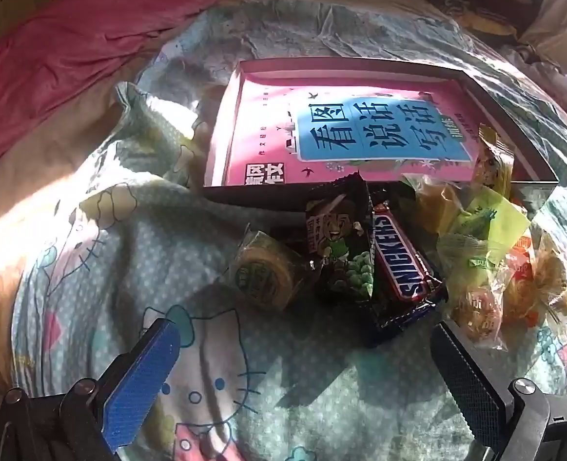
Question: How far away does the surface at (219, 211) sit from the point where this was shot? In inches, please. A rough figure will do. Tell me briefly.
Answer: The surface at (219, 211) is at a depth of 8 in.

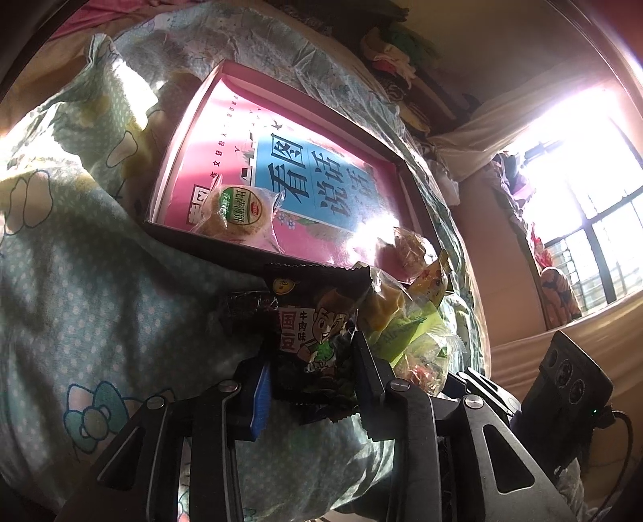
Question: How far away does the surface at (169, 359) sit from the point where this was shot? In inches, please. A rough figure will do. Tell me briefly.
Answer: The surface at (169, 359) is at a depth of 4 in.

